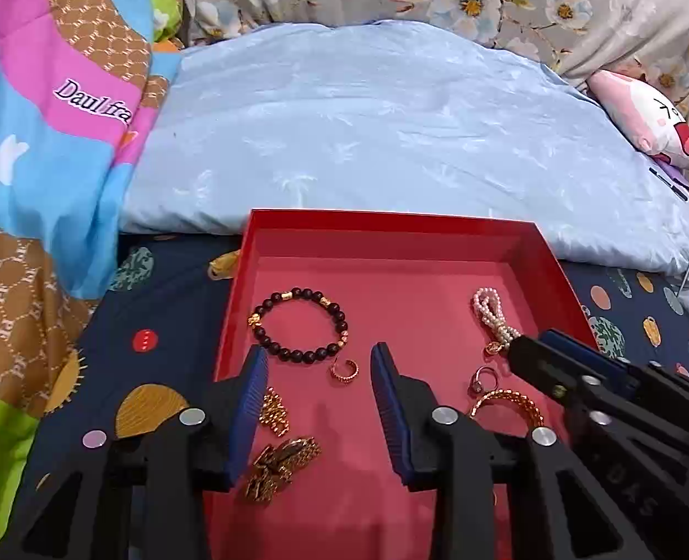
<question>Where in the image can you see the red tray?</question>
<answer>(546, 257)</answer>
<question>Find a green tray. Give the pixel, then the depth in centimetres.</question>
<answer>I don't see the green tray anywhere in the frame.</answer>
